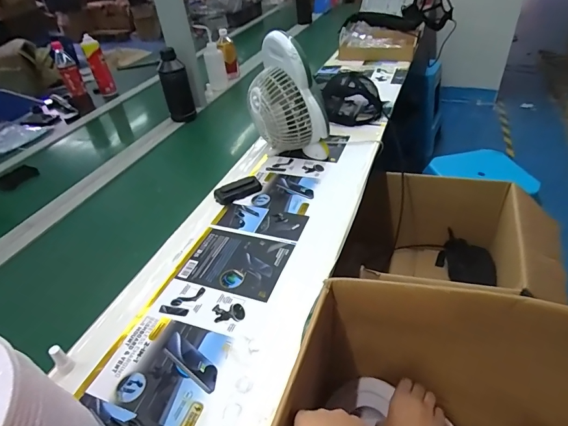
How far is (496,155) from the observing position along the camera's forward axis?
131.4cm

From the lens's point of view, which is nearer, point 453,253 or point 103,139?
point 453,253

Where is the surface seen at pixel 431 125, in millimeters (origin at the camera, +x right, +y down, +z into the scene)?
(829, -494, 2055)

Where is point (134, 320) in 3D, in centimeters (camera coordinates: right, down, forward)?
(-24.7, 17.8, 60.7)

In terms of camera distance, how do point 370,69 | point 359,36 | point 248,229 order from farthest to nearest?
point 359,36
point 370,69
point 248,229

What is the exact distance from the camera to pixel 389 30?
5.159 feet

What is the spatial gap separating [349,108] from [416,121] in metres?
1.012

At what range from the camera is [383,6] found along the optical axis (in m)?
1.710

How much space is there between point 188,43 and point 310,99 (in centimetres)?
55.7

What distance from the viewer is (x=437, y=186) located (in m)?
1.026

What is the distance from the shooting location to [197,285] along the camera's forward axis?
0.652 metres

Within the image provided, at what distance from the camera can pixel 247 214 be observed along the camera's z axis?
78.7 cm

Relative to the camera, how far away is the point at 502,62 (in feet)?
7.847

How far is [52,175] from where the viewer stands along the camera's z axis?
4.048 ft

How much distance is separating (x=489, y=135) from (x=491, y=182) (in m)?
1.702

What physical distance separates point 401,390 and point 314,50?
1.862 m

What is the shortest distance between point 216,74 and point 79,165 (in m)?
0.582

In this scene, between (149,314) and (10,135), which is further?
(10,135)

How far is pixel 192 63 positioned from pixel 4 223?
78.3cm

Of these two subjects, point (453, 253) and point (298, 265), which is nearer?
point (298, 265)

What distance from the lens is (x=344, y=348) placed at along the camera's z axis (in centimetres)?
64.9

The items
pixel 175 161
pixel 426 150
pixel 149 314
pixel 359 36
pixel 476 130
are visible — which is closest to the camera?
pixel 149 314

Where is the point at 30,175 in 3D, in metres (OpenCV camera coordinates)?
(-0.745, -0.112, 1.075)
